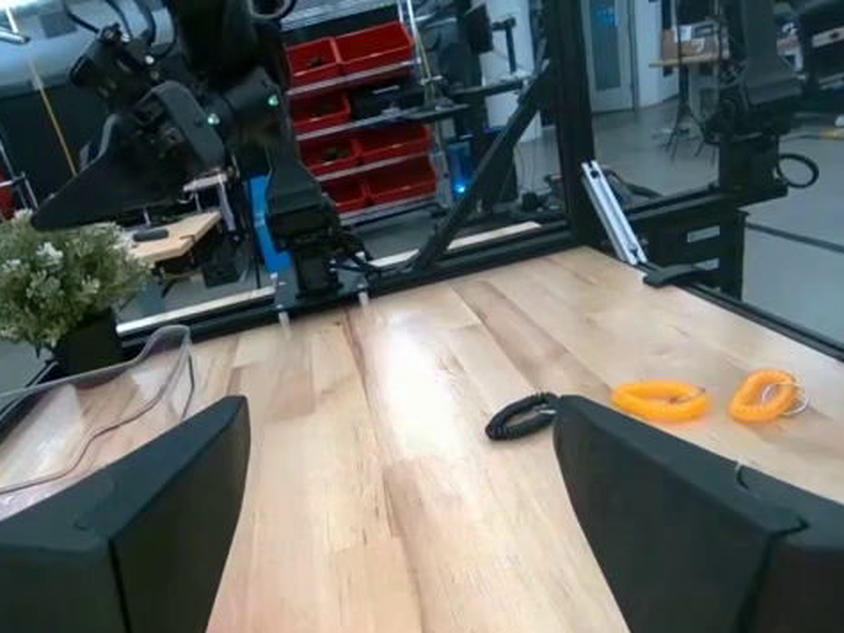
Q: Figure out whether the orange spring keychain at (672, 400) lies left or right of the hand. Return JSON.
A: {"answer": "right"}
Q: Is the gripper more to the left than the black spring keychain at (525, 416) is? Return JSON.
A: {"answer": true}
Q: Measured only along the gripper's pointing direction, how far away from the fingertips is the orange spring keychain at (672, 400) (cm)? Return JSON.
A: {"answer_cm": 27.3}
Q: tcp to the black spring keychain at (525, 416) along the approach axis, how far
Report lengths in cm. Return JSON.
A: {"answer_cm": 28.4}
